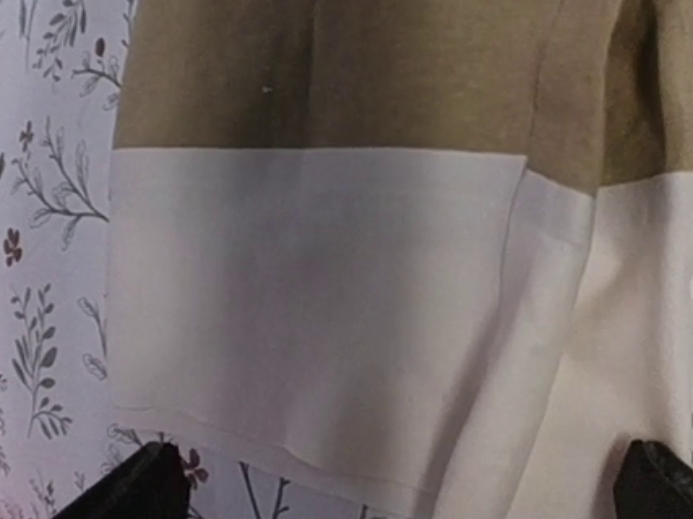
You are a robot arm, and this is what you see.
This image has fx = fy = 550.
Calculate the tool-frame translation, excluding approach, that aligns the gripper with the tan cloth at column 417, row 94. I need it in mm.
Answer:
Go 3 millimeters to the right and 57 millimeters up.
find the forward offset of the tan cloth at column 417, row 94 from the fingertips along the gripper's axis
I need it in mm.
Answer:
51 millimeters or so.
